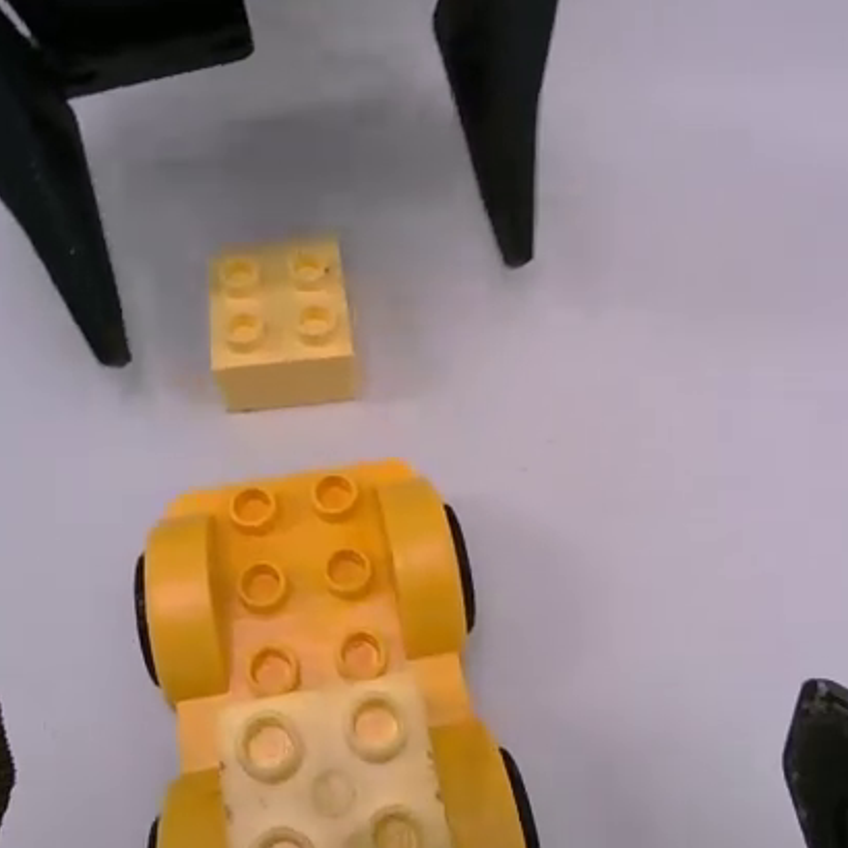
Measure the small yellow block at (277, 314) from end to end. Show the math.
Actual span ≈ 4.0 cm
Edges: (268, 246), (289, 404)
Apparent span = √((289 − 268)² + (404 − 246)²) = 159 px
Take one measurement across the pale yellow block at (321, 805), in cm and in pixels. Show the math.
Actual span ≈ 3.1 cm
Edges: (226, 814), (438, 796)
Apparent span = √((438 − 226)² + (814 − 796)²) = 213 px
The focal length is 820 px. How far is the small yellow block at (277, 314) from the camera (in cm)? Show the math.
Distance = focal length × actual span / apparent span = 820 × 4.0 / 159 = 20.6 cm
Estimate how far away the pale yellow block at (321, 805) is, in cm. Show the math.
Distance = focal length × actual span / apparent span = 820 × 3.1 / 213 = 11.9 cm
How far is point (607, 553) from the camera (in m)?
0.18
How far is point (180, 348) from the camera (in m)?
0.21
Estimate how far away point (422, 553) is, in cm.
14.6
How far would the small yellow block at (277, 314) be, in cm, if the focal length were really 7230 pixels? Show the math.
Distance = focal length × actual span / apparent span = 7230 × 4.0 / 159 = 181.9 cm
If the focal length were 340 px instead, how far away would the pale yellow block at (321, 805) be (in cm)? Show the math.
Distance = focal length × actual span / apparent span = 340 × 3.1 / 213 = 4.9 cm
